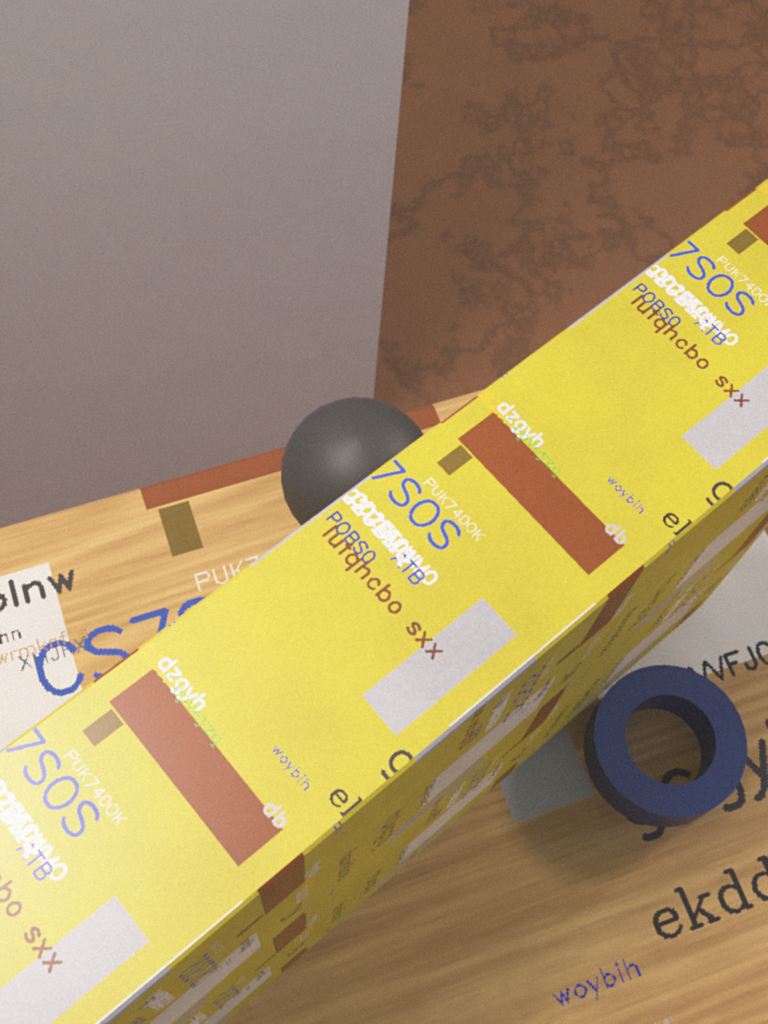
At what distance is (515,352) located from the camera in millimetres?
1341

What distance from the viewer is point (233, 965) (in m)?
0.30

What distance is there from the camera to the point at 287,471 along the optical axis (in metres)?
0.46

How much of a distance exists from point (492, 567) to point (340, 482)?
6.98 inches

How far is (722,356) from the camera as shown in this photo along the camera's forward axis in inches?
11.57

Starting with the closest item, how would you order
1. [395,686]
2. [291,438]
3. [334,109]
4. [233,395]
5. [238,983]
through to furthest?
[395,686] < [238,983] < [291,438] < [334,109] < [233,395]

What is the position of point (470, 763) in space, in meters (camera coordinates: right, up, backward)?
(0.022, -0.065, -0.330)

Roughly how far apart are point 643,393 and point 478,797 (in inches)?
7.70

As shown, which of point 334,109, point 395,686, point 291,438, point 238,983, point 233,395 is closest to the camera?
point 395,686

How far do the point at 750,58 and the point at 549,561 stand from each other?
1431 millimetres

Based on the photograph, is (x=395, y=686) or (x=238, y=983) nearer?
(x=395, y=686)

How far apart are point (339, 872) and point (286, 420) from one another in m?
0.91

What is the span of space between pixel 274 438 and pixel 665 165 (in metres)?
0.59

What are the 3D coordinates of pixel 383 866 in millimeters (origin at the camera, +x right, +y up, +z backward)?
(0, -107, -383)

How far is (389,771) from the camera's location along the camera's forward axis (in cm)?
25.1

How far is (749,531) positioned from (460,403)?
0.16 meters

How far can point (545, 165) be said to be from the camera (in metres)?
1.44

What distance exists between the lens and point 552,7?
1543 mm

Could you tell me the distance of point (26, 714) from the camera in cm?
45.5

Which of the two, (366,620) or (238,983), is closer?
(366,620)

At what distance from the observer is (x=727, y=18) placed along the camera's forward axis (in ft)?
5.09

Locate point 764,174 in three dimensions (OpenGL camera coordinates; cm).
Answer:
(43.6, 38.6, -145.5)
